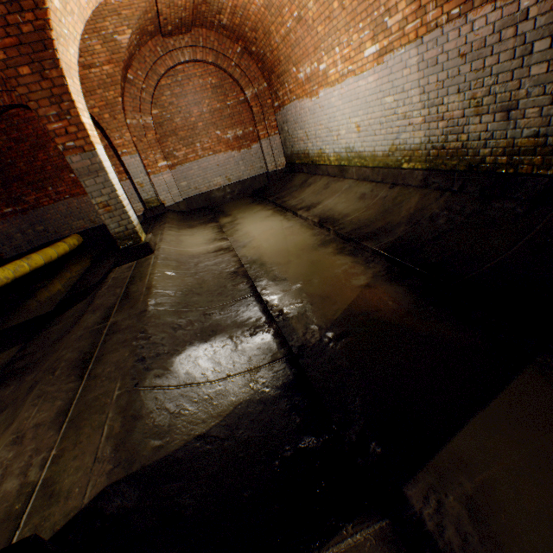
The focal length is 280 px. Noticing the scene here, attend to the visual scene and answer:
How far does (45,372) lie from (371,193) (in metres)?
5.35

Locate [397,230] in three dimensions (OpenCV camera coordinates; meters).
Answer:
(1.72, -0.66, 3.93)

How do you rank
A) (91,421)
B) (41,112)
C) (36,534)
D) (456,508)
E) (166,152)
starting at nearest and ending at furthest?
(36,534), (456,508), (91,421), (41,112), (166,152)

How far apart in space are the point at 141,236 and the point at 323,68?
4993 millimetres

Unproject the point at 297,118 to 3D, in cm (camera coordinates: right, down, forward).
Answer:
(60, -443, 777)

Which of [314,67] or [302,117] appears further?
[302,117]

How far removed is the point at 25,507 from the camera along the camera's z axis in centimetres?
145

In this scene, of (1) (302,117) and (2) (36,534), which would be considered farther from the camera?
(1) (302,117)

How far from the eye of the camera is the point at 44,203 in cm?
880

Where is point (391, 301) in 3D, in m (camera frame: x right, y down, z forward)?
(1.20, 0.26, 2.88)

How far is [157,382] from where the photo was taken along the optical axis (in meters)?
2.17

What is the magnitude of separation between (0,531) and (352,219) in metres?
4.91

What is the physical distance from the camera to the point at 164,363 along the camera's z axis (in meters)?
2.38

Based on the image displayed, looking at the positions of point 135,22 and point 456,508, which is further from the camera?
point 135,22

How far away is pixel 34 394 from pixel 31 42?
4.25 metres

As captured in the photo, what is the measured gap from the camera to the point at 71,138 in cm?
413

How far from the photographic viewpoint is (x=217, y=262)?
15.6 ft

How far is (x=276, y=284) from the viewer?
3.83 m

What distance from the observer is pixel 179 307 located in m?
3.33

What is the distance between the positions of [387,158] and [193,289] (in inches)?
161

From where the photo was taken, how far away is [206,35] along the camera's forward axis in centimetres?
785

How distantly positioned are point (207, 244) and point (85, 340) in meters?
3.26

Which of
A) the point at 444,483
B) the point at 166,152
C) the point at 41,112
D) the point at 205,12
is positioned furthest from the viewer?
the point at 166,152
